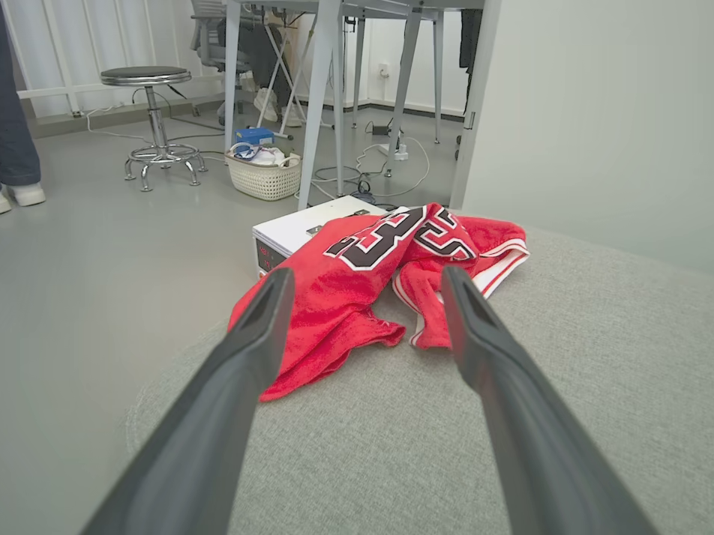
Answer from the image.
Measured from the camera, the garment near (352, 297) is 0.304 metres away.
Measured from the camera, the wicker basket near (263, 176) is 1.415 metres away.
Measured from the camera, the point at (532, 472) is 0.058 metres away.
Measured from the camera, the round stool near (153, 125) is 1.467 metres away.
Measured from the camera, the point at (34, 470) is 0.579 metres away.
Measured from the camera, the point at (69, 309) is 0.910 metres away.
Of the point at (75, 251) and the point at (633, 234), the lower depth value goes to the point at (633, 234).
